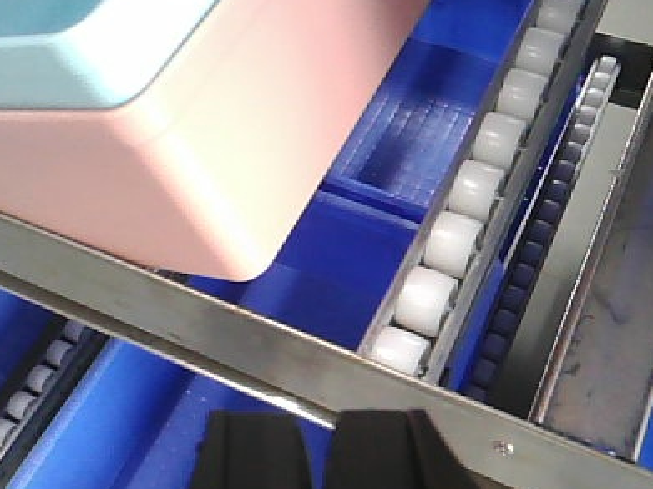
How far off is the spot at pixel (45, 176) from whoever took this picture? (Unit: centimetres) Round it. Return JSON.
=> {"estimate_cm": 35}
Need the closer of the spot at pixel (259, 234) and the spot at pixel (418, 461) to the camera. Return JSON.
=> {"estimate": "spot at pixel (418, 461)"}
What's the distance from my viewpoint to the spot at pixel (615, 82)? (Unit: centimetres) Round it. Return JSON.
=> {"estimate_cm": 113}
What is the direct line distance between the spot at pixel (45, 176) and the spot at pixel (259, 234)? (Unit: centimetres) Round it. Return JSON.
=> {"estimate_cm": 9}
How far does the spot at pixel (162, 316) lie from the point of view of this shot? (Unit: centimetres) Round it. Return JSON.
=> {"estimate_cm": 39}
